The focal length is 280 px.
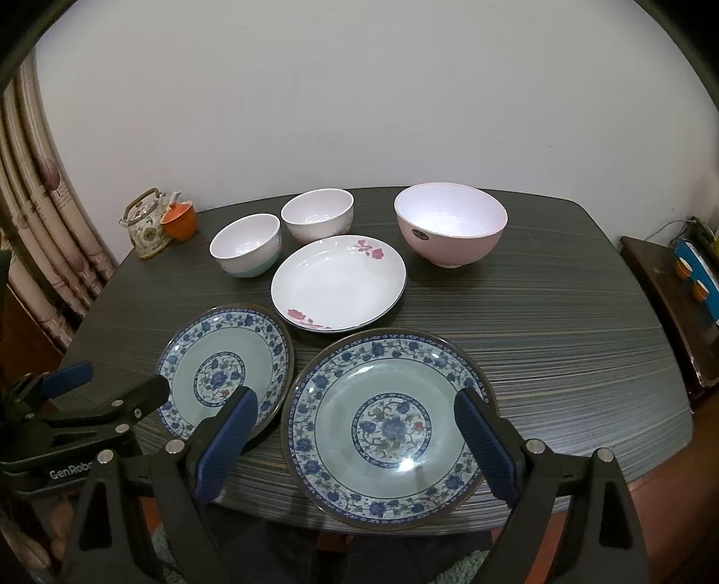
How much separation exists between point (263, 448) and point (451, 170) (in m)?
0.585

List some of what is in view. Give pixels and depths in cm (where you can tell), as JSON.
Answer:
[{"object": "big pink bowl", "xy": [450, 225], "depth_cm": 38.1}, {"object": "ribbed white bowl", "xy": [318, 216]}, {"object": "low brown side table", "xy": [665, 288]}]

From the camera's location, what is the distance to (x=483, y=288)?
1.100ft

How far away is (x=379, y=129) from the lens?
1.497 feet

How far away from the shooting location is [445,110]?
1.329 feet

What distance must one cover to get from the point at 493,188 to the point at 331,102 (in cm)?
38.5

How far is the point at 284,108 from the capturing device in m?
0.430

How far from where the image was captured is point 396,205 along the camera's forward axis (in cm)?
33.6

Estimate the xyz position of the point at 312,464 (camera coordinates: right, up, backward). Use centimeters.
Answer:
(-3.6, -13.5, -21.3)

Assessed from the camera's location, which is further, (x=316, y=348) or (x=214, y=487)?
(x=316, y=348)

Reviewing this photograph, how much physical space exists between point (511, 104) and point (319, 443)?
638 mm

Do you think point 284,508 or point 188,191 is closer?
point 284,508

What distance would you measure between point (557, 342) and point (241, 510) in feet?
1.279

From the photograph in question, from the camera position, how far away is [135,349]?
34.0cm

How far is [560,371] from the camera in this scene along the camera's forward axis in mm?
243

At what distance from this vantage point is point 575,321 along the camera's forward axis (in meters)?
0.280

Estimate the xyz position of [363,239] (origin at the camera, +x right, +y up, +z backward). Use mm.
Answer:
(14, 101, -385)

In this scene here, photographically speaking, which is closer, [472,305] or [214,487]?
[214,487]
